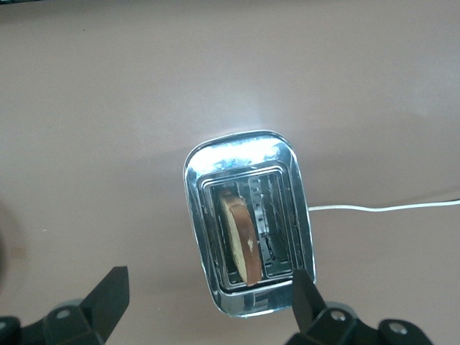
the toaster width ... 6.0 inches
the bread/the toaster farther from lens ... the toaster
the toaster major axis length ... 9.7 inches
